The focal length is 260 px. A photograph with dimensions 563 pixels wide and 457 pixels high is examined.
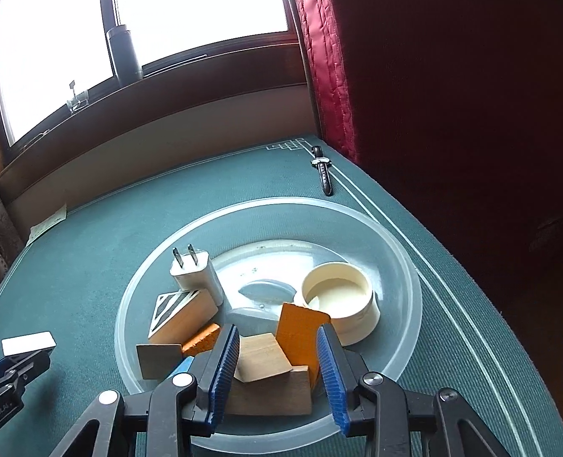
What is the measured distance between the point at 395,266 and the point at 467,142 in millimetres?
406

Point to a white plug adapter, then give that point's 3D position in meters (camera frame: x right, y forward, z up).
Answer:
[194, 277], at (-0.064, 0.181, -0.035)

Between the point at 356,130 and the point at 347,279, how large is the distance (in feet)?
0.945

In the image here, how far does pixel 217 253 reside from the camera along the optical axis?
0.844 feet

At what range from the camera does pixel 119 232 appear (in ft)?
1.140

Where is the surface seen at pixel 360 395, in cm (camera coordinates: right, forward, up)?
(2.5, 6.6, -5.1)

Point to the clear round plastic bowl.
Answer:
(400,262)

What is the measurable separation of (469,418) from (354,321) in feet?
0.354

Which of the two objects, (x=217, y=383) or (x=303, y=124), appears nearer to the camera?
(x=217, y=383)

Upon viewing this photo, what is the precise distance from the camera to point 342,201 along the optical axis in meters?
0.311

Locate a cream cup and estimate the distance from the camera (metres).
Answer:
(342, 300), 0.176 metres

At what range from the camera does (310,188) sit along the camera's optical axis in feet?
1.144

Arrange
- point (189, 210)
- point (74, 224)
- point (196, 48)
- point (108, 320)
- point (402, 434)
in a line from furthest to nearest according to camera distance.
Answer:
point (196, 48) > point (74, 224) > point (189, 210) > point (108, 320) > point (402, 434)

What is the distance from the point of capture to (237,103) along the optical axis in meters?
0.552

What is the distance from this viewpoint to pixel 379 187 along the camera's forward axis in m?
0.326

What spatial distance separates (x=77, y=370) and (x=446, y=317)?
32.0cm

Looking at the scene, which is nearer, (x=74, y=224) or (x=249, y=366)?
(x=249, y=366)

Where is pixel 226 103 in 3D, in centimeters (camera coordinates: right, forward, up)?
(-12.5, 54.8, 29.4)

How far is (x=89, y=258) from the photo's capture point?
1.001 feet

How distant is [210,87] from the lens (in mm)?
523
